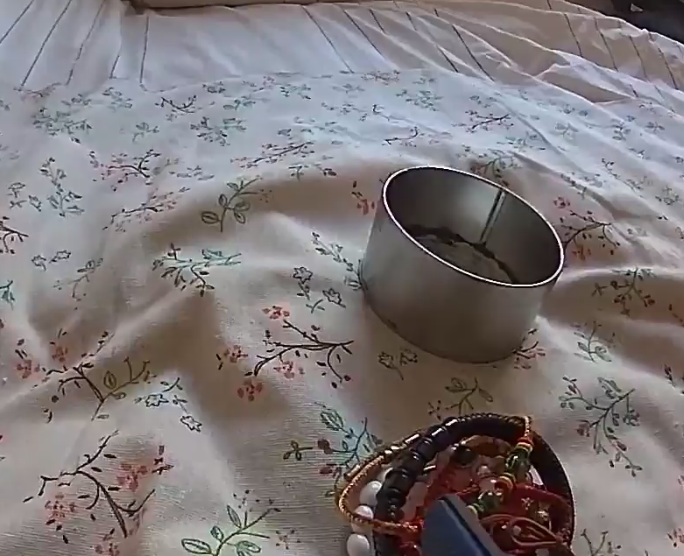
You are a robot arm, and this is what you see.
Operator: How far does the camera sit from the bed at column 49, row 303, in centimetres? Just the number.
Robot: 26.1
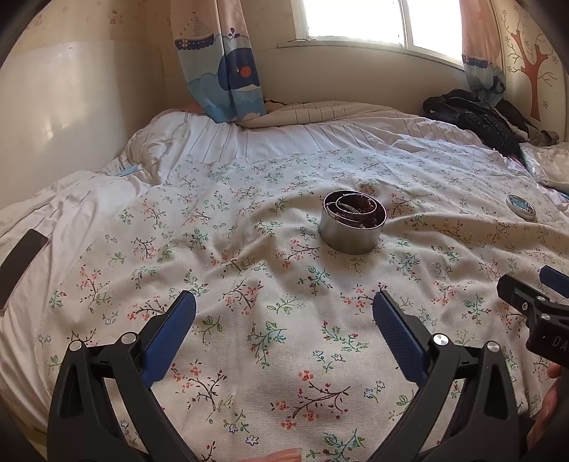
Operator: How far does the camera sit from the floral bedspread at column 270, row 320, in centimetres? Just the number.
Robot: 20.4
